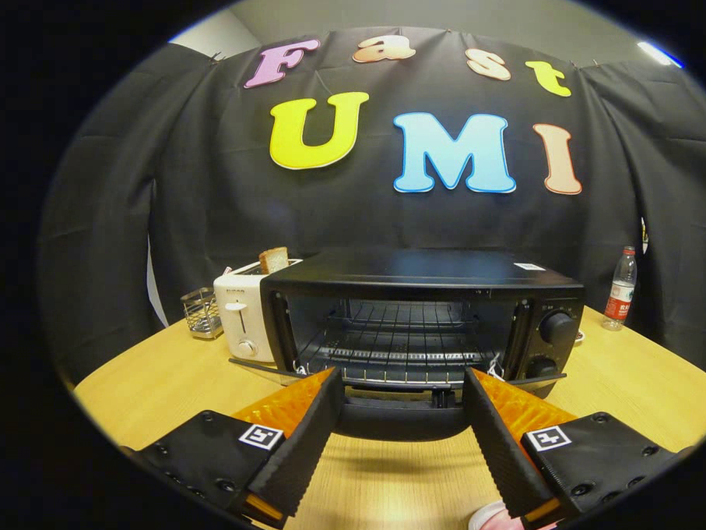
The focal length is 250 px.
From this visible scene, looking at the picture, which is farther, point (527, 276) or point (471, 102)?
point (471, 102)

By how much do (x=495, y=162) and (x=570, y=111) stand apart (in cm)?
51.6

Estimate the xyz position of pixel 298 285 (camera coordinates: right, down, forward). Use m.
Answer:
(-0.052, 0.022, 0.234)

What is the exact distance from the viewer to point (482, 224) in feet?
2.049

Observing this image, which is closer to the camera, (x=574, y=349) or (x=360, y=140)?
(x=574, y=349)

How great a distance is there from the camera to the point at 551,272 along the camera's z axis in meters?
0.219

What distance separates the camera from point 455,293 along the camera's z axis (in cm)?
19.5

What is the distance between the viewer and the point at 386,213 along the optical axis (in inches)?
26.15

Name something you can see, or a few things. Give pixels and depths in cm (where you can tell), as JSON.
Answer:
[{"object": "small wire basket", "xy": [201, 312]}, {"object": "black toaster oven", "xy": [419, 281], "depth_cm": 21.3}, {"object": "water bottle", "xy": [619, 288]}, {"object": "white pop-up toaster", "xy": [240, 316], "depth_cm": 35.2}, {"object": "wire rack", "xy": [396, 351]}]

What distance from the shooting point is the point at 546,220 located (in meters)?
0.585

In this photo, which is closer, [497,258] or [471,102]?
[497,258]

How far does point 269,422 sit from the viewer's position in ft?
0.266

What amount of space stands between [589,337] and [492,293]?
0.398 meters

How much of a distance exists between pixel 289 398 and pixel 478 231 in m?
0.673

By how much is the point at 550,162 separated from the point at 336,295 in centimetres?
81.5

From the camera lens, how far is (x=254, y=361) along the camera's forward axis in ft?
1.217

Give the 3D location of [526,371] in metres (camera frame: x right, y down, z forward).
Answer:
(0.171, 0.128, 0.189)

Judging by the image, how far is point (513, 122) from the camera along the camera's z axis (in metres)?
0.554
